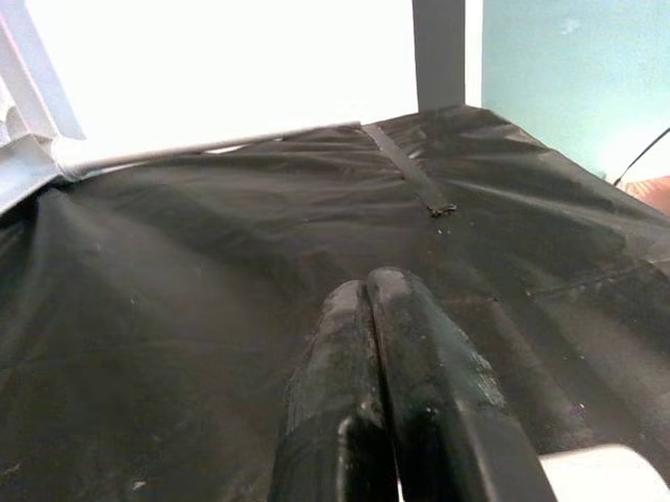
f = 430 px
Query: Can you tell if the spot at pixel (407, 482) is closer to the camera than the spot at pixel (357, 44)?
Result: Yes
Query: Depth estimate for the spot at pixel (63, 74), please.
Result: 468 mm
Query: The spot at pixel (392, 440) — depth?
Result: 61 mm
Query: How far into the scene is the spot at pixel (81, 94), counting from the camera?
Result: 478 mm
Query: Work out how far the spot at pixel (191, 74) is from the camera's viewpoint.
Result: 489 mm
